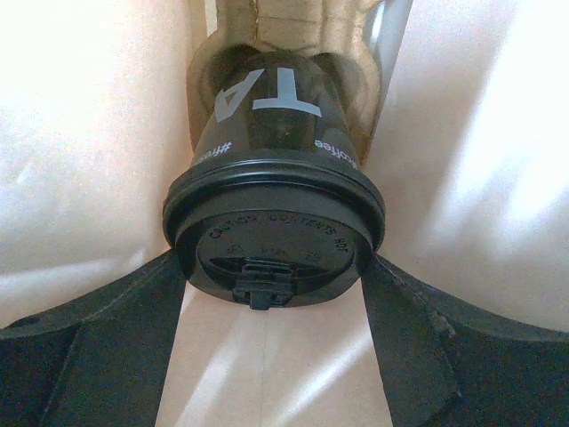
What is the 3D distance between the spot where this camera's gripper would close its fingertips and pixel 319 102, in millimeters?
70

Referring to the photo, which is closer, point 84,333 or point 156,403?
point 84,333

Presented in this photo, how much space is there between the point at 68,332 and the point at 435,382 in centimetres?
7.9

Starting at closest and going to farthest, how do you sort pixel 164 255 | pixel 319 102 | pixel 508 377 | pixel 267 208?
pixel 508 377 → pixel 267 208 → pixel 164 255 → pixel 319 102

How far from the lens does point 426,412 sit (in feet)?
0.279

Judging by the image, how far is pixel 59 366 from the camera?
6.2cm

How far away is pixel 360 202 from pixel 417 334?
0.047 m

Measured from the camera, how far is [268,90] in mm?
149

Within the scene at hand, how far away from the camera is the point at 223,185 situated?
114 mm

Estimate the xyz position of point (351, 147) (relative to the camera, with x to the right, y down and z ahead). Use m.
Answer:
(0.032, -0.030, 0.148)

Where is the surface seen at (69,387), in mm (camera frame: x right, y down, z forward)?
(-40, 32, 66)

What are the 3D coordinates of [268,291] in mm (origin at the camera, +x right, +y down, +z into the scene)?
(-4, 32, 148)

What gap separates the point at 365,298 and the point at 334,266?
0.062ft

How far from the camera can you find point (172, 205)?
0.391ft

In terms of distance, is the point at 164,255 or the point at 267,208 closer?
the point at 267,208

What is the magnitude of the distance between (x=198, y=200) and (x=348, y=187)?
5.0 centimetres

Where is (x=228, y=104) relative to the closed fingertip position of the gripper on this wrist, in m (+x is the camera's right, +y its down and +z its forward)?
(-0.020, -0.067, 0.003)

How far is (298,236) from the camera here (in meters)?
0.118

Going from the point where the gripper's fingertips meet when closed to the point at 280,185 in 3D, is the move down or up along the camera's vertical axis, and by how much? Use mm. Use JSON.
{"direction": "up", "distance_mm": 28}

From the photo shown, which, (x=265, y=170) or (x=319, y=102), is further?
(x=319, y=102)

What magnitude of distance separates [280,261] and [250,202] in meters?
0.035

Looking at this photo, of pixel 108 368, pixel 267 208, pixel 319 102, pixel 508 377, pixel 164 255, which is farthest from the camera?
pixel 319 102

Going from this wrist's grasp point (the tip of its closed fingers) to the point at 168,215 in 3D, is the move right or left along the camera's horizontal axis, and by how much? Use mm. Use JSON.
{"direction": "left", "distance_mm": 37}

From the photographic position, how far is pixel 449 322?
0.075m

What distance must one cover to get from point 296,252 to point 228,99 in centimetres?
7.8

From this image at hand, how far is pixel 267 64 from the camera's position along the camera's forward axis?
0.170 metres

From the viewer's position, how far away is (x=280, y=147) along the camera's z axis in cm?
12.1
